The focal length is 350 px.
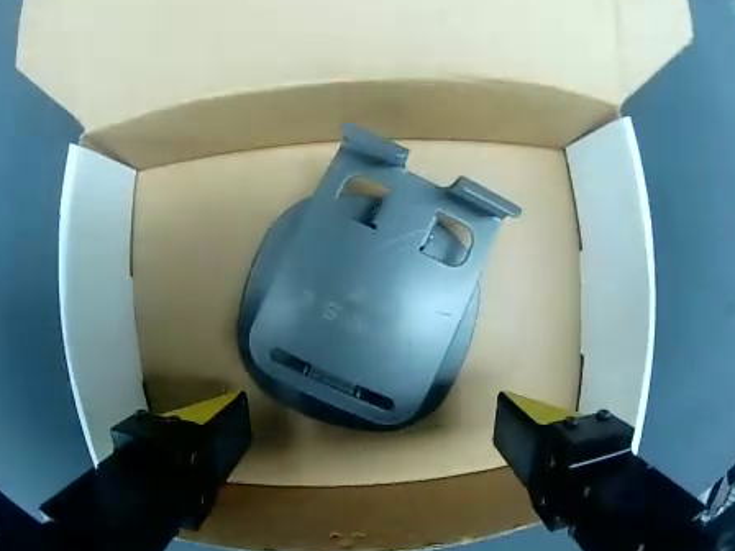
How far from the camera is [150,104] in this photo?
0.086m

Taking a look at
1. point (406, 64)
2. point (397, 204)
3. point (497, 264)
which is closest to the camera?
point (406, 64)

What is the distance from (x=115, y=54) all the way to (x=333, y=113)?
0.083 metres

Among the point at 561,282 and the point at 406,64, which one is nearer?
the point at 406,64

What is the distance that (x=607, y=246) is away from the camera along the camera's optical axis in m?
0.112

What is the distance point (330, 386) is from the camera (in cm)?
10.4

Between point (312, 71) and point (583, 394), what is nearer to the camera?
point (312, 71)

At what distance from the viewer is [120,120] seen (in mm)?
87

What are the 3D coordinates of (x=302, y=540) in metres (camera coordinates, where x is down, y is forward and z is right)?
(0.090, 0.091, -0.022)

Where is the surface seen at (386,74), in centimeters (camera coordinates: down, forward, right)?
(-5.9, 8.9, 0.5)

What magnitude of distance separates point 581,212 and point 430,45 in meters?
0.092

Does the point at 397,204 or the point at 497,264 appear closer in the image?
the point at 397,204

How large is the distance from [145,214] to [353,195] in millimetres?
89

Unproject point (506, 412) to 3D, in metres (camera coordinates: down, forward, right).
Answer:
(0.043, 0.096, 0.043)

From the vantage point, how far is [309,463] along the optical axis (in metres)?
0.124

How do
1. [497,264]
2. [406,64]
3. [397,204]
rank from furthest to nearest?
[497,264] > [397,204] > [406,64]

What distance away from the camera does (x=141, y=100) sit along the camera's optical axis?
8.5cm

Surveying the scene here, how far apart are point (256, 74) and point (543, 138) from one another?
0.360ft

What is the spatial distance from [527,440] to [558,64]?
0.115 m

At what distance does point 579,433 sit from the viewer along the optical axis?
6.2cm

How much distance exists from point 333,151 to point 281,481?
0.443ft

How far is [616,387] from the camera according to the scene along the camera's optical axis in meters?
0.106

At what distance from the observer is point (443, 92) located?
9.5 centimetres
